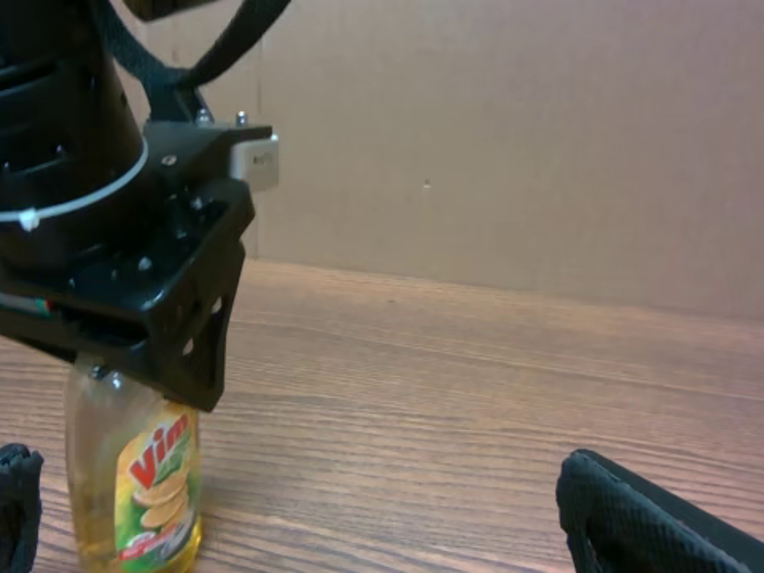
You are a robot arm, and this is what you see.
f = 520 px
Q: What's the fingertip-to-target distance if the target is the bottle located at (131, 430), in millimetres? A rough figure will do.
A: 127 mm, roughly.
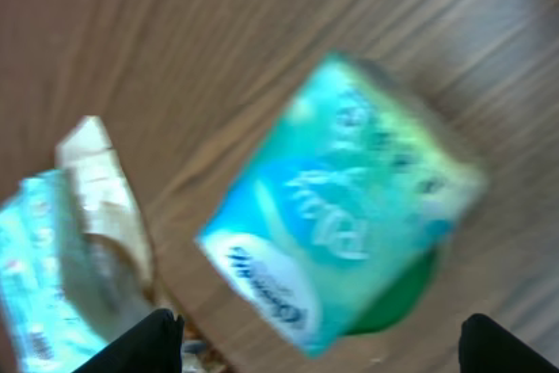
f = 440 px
Q: What's the fingertip-to-target distance if the target is the crinkled snack bag located at (361, 181), in millimetres? A rough figure will do.
A: 37 mm, roughly.
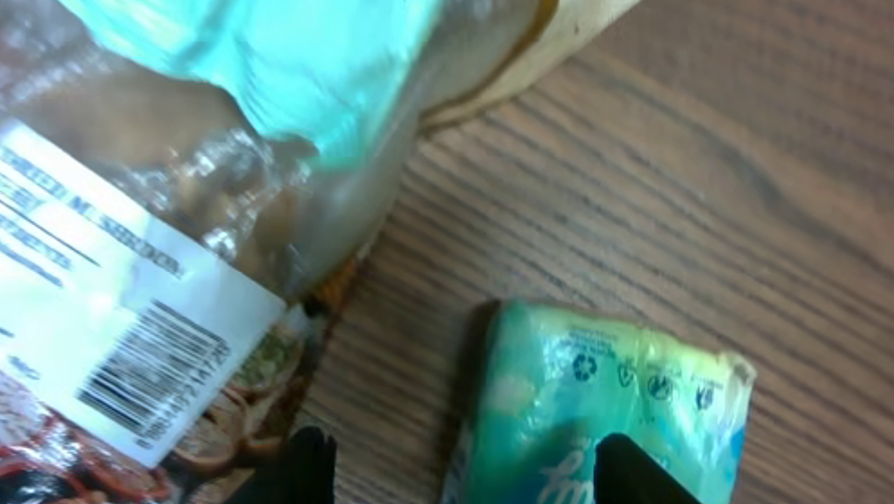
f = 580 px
Q: What's the fingertip-to-target distance if the target is the white label located at (80, 294), in millimetres? A rough figure will do.
A: 69 mm, roughly.
